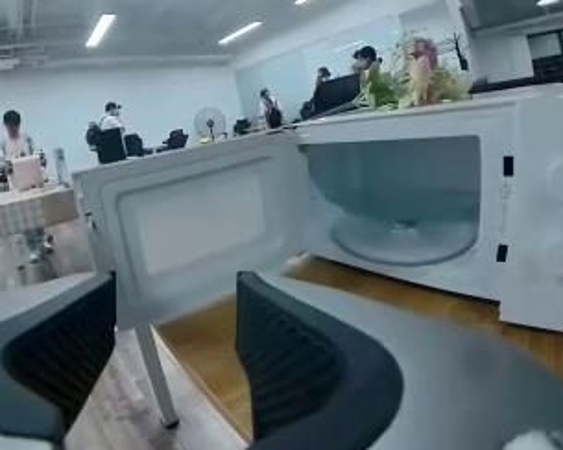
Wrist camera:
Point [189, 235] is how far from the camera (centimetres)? 39cm
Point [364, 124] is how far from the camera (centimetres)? 38cm
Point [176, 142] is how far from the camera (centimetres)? 458cm
